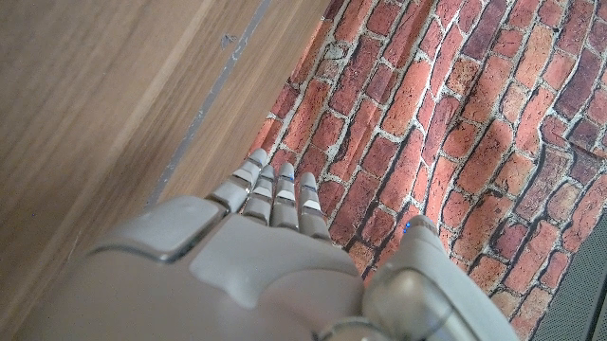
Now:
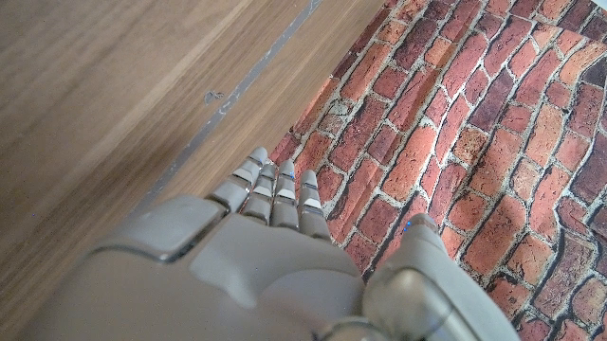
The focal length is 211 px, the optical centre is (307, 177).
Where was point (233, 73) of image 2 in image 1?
[242, 14]
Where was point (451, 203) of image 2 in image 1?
[446, 134]
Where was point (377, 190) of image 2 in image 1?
[376, 129]
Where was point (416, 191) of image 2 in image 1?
[413, 126]
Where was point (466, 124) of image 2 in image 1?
[459, 55]
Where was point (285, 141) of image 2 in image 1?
[284, 93]
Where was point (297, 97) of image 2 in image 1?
[293, 42]
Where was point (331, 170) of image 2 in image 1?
[332, 115]
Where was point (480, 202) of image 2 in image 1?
[471, 129]
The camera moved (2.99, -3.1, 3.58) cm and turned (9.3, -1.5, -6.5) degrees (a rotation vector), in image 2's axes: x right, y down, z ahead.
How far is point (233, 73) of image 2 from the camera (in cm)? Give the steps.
Same point in image 1: (242, 14)
Lens distortion: small, but non-square pixels can throw off triangulation
Estimated depth ≈ 22.3 cm
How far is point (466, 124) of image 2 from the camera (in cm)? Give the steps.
Same point in image 1: (459, 55)
Lens distortion: small, but non-square pixels can throw off triangulation
Estimated depth ≈ 55.8 cm
